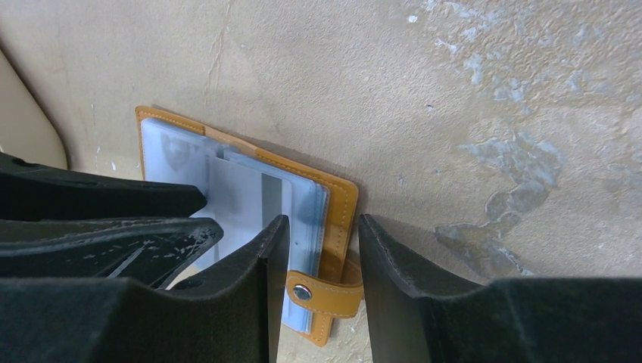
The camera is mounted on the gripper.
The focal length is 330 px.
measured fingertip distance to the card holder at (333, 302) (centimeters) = 4.2
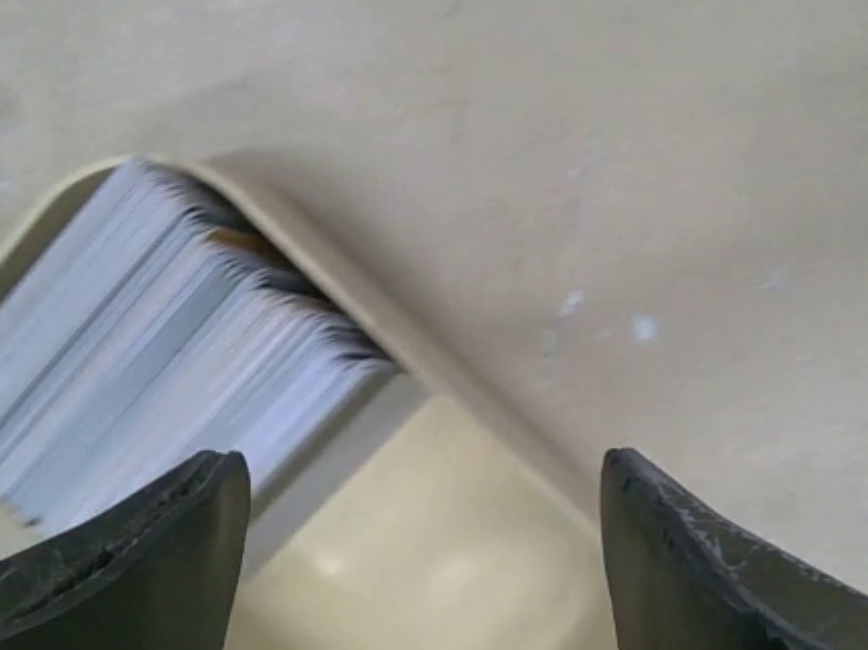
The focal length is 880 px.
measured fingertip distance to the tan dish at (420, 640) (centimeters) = 13.5
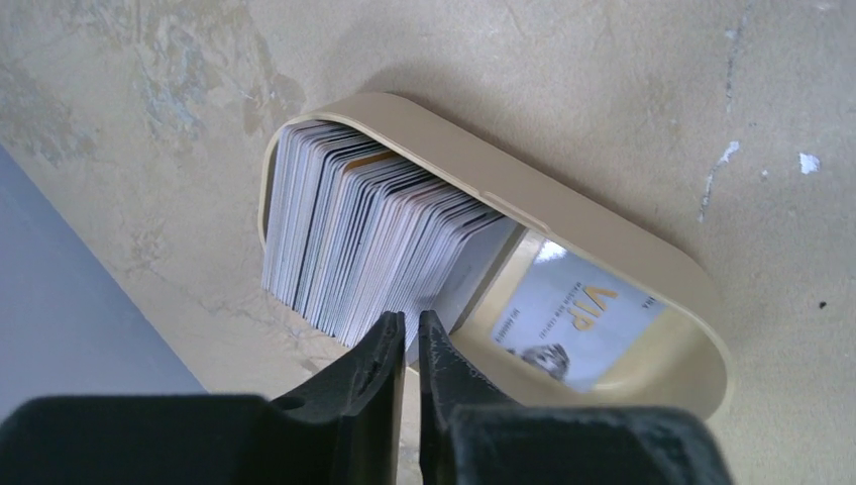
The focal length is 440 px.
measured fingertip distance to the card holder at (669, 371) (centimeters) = 11.6
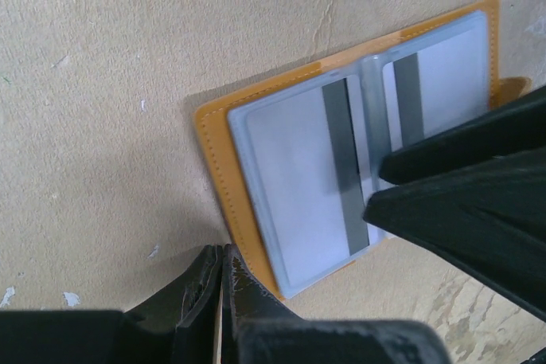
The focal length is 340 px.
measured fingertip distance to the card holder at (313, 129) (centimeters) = 6.5
